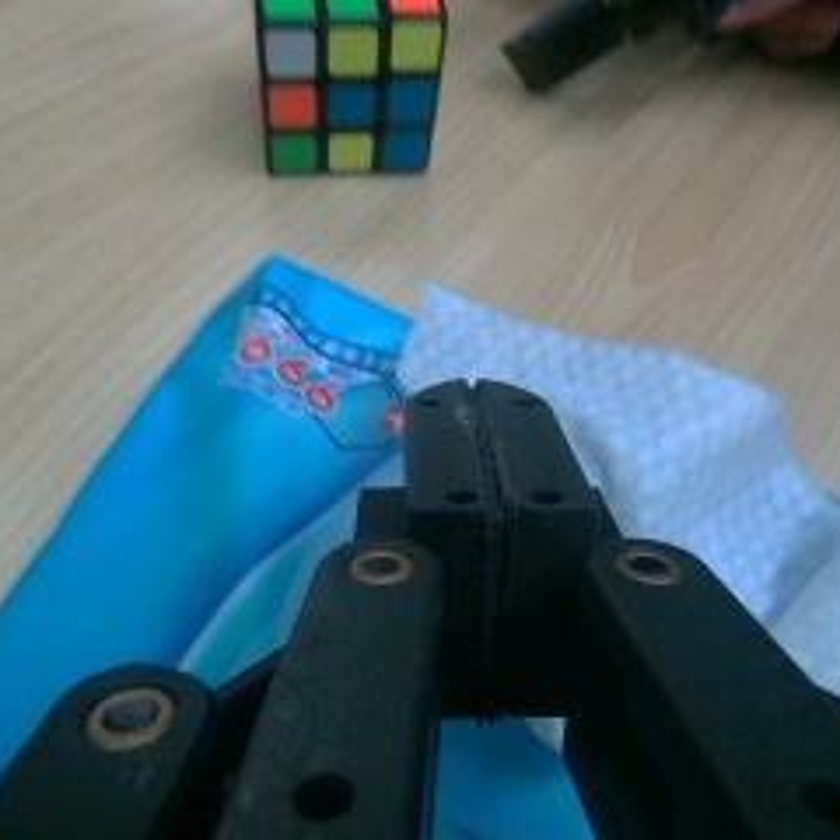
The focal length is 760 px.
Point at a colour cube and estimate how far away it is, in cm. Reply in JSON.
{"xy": [351, 50], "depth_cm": 22.4}
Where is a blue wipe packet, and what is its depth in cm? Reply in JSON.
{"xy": [260, 428], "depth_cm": 13.0}
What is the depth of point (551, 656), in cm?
8.2
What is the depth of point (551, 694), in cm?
8.3
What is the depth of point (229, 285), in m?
0.234
